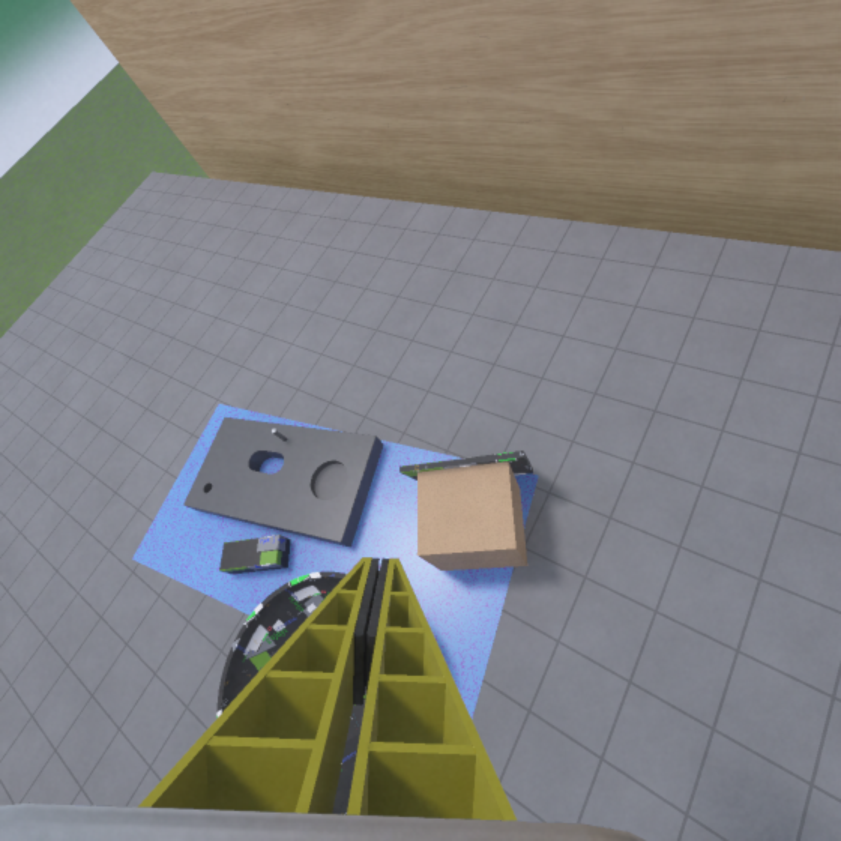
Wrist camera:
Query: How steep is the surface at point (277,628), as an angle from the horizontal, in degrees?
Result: 46
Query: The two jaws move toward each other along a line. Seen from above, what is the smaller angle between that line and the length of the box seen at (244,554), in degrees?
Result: 4
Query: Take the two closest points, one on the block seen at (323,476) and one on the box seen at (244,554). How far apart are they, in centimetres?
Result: 0.6
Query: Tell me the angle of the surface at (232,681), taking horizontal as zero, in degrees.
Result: 66
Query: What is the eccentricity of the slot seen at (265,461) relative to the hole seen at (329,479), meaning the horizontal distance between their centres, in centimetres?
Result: 8.4
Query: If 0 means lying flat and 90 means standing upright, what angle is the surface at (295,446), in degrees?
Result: 0
